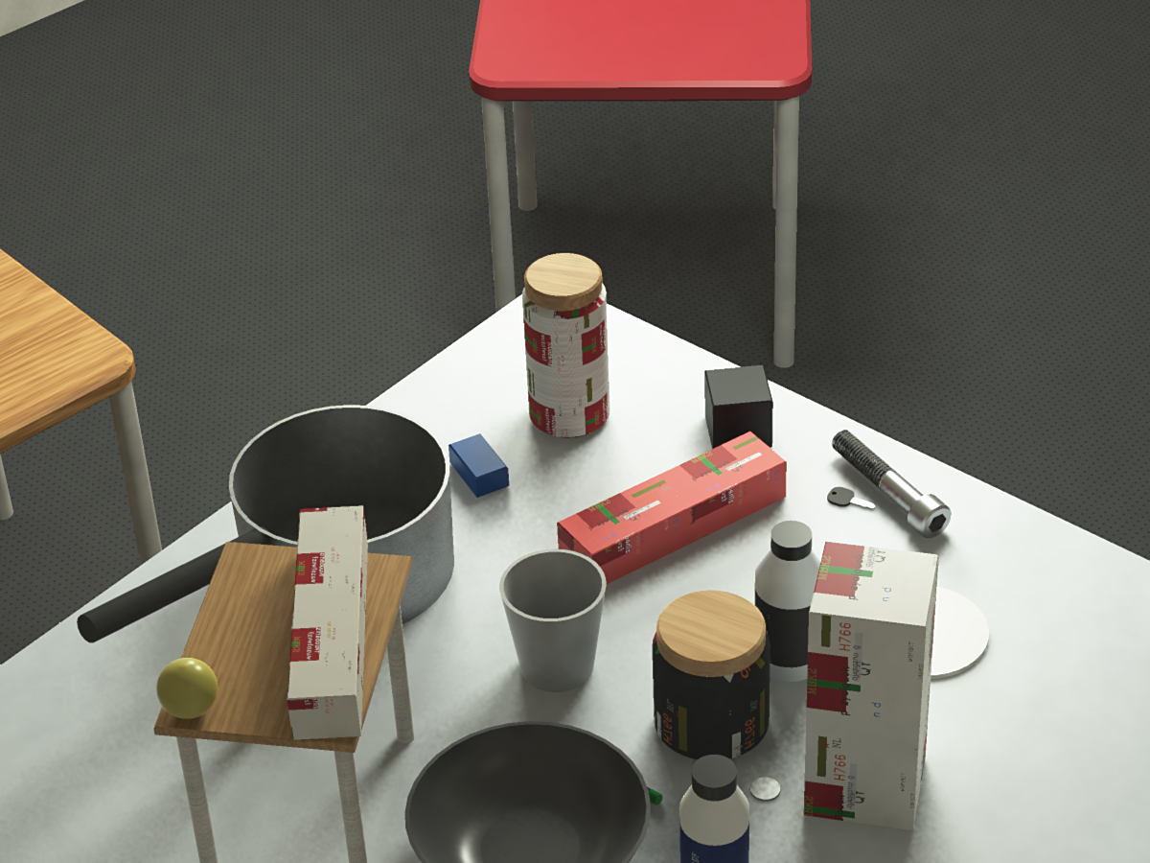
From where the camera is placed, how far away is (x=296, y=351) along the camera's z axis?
370.8cm

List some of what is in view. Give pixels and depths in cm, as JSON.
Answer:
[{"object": "coin", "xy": [765, 789], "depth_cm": 188.9}, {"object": "bottle", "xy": [787, 597], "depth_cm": 192.2}]

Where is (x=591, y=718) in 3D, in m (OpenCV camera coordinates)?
(0.012, 0.212, 1.953)

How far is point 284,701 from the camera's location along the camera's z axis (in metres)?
1.745

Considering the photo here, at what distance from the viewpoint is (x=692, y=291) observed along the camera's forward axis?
3.784 metres

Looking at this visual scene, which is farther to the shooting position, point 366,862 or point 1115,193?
point 1115,193

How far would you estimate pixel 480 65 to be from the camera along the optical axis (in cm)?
340.3

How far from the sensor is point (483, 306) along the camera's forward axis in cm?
377.4

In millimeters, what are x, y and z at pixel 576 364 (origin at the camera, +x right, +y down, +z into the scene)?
(1, -54, 2153)

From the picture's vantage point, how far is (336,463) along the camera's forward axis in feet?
6.990

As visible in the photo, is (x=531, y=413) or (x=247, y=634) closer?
(x=247, y=634)

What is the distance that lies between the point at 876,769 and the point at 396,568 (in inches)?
14.19

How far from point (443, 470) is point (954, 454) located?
1540mm

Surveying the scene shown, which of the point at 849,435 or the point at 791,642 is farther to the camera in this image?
the point at 849,435

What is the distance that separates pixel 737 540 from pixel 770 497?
50 mm

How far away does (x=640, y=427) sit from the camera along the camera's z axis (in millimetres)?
2215

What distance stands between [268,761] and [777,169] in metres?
1.691

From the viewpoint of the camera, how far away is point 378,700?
1.976 m
